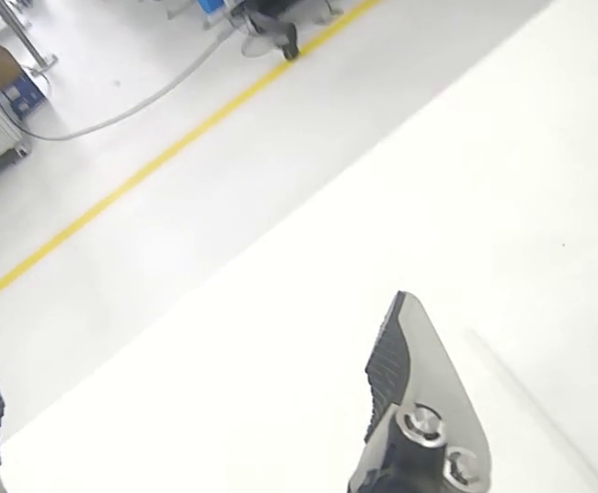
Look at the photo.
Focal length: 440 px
**Question:** Tell me which of the spot at pixel x=197, y=284 and the spot at pixel x=557, y=319 is more distant from the lens.
**Answer:** That would be the spot at pixel x=197, y=284.

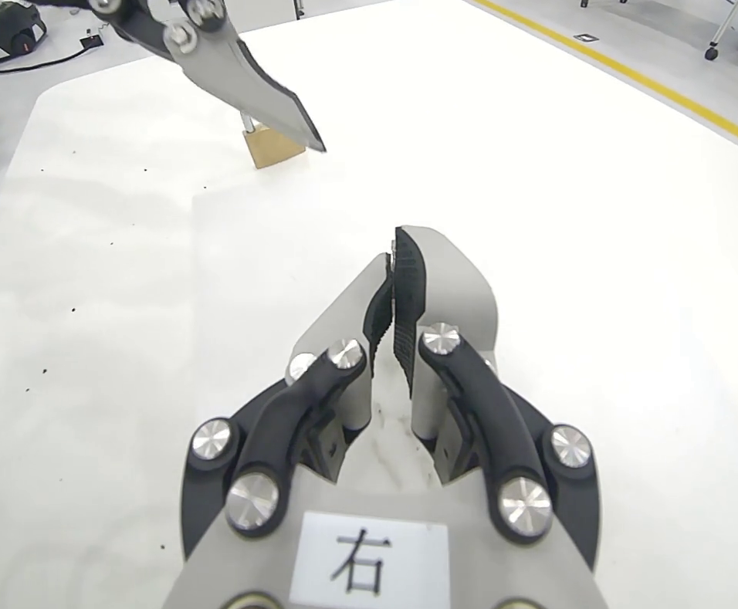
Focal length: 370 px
**Question:** Tell me which of the spot at pixel x=31, y=286 and the spot at pixel x=501, y=110 is more distant from the lens.
**Answer:** That would be the spot at pixel x=501, y=110.

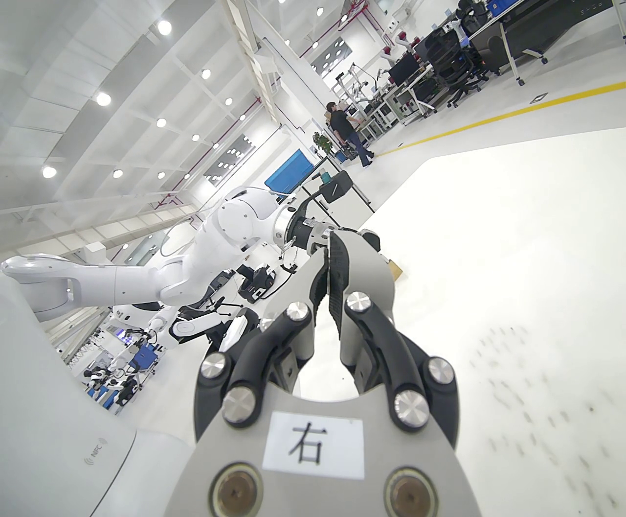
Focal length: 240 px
**Question:** Tell me which of the spot at pixel x=503, y=25 and the spot at pixel x=414, y=68 is more distant from the lens.
**Answer:** That would be the spot at pixel x=414, y=68.

